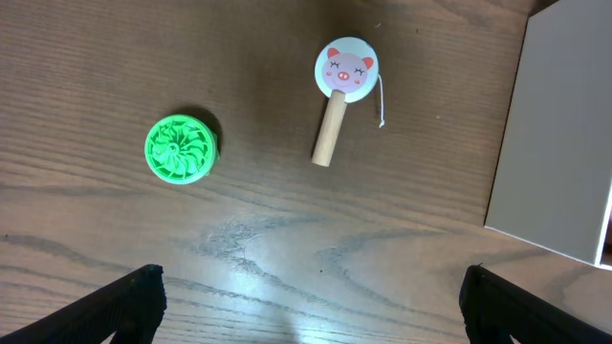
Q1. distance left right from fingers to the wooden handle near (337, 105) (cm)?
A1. 2.2 centimeters to the right

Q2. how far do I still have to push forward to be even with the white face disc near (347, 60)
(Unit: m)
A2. About 0.182 meters

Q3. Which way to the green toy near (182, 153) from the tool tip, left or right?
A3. Left

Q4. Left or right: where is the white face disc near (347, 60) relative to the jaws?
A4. Right

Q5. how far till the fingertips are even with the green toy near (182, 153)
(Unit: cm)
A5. About 14.1 centimeters

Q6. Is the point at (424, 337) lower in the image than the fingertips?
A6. Yes

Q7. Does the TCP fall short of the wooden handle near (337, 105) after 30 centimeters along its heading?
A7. No

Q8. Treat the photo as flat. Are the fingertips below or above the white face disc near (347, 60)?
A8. Below

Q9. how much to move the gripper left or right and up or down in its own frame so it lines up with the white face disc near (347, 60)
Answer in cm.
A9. 3.0 centimeters to the right, 4.5 centimeters up

